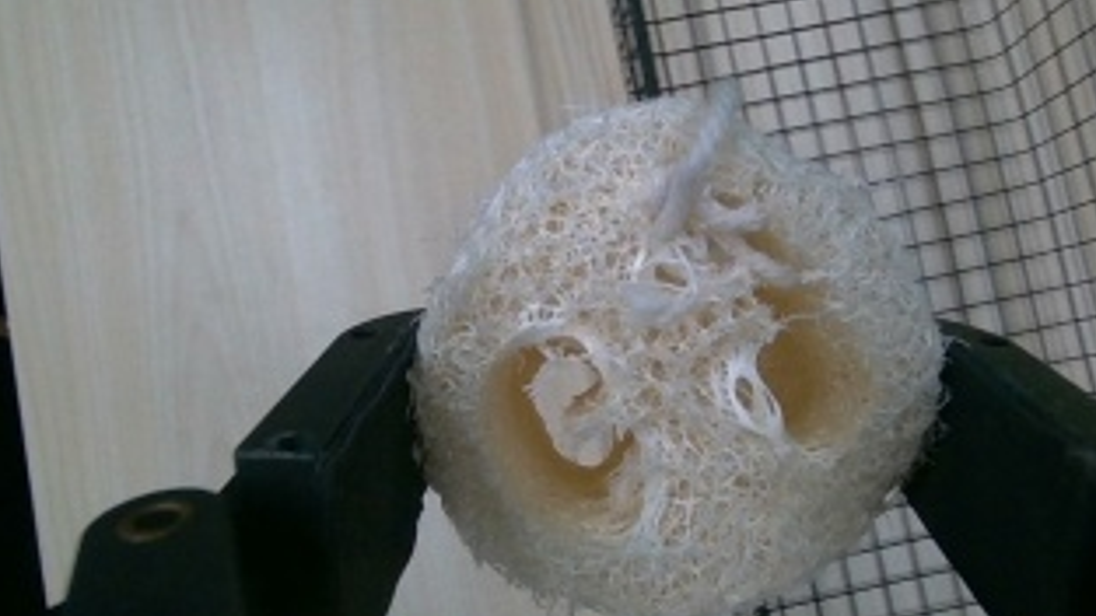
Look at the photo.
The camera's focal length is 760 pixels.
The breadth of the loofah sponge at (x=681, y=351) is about 2 in.
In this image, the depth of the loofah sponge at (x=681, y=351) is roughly 3 in.
